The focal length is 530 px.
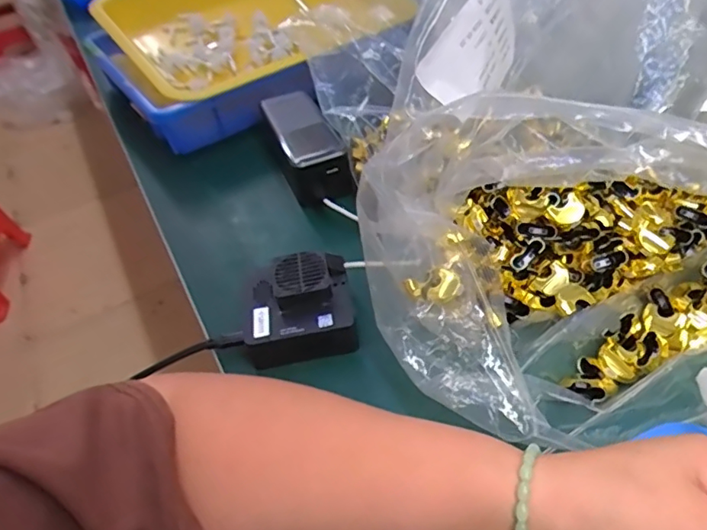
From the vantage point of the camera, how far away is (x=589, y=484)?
21.7 centimetres

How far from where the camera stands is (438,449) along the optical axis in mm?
255

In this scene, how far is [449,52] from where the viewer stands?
360 mm

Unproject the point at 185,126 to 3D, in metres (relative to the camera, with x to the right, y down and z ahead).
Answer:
(-0.169, -0.141, 0.552)

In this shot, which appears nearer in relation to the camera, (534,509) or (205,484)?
(534,509)

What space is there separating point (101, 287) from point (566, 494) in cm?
137.9

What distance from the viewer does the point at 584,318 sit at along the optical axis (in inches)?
14.21

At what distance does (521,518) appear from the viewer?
223 mm

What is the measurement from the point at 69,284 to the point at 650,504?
4.863ft

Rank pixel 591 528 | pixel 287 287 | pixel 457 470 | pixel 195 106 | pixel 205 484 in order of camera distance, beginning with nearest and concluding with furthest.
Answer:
pixel 591 528 < pixel 457 470 < pixel 205 484 < pixel 287 287 < pixel 195 106

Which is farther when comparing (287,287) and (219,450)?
(287,287)

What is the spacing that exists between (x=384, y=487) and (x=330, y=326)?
0.139 meters

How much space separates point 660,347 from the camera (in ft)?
1.142

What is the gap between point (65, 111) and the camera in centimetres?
202.1

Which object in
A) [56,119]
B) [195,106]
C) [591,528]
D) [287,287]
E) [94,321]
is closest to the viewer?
[591,528]

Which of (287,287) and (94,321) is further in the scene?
(94,321)

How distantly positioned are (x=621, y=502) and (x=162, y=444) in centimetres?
21.5

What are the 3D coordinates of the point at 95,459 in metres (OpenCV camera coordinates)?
(-0.117, 0.089, 0.255)

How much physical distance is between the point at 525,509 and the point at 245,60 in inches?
21.65

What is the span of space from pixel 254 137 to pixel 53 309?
106.5 cm

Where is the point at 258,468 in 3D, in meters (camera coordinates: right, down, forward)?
(-0.046, 0.101, 0.268)

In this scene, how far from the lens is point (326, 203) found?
48.2 centimetres

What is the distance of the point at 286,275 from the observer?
391mm
